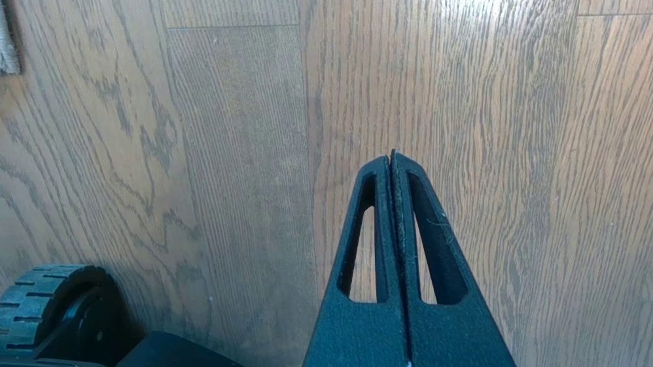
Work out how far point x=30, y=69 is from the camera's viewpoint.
roughly 43.8 cm
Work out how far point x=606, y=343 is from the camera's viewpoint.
roughly 49.5 cm
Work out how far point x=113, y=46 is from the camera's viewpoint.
roughly 42.1 cm
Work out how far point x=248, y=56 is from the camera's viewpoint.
roughly 41.1 cm
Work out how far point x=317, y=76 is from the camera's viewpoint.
roughly 41.1 cm
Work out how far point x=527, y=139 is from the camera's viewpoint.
roughly 41.2 cm
